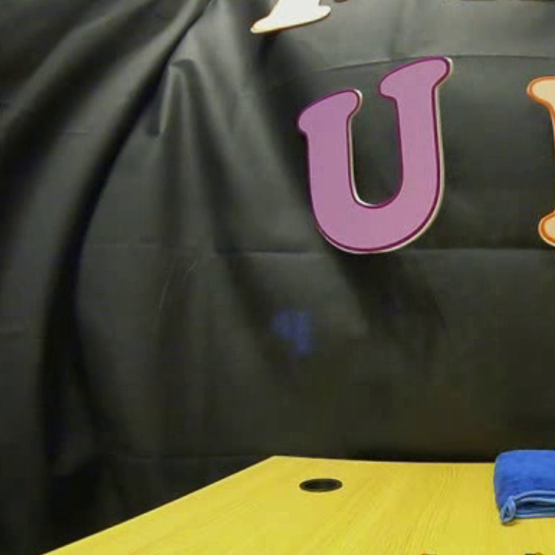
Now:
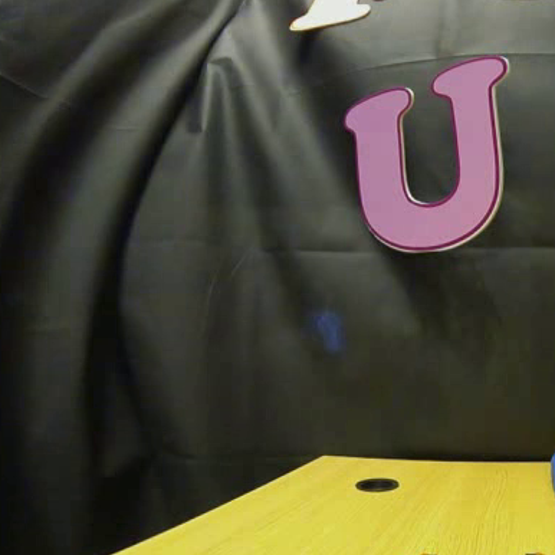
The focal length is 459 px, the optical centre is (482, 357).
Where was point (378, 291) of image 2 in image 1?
[328, 292]
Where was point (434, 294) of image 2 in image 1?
[381, 294]
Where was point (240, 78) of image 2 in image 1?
[200, 80]
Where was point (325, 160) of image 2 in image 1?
[279, 162]
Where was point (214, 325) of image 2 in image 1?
[166, 327]
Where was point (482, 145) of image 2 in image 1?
[425, 147]
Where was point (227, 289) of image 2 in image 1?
[179, 291]
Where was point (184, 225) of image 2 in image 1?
[139, 228]
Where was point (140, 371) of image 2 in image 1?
[95, 372]
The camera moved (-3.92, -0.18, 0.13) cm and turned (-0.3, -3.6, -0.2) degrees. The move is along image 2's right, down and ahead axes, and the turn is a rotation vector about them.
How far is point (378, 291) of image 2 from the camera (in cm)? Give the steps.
Same point in image 1: (328, 292)
Lens distortion: too large to triangulate
Estimated depth ≈ 67.5 cm
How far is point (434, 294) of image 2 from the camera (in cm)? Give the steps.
Same point in image 1: (381, 294)
Lens distortion: too large to triangulate
Estimated depth ≈ 66.8 cm
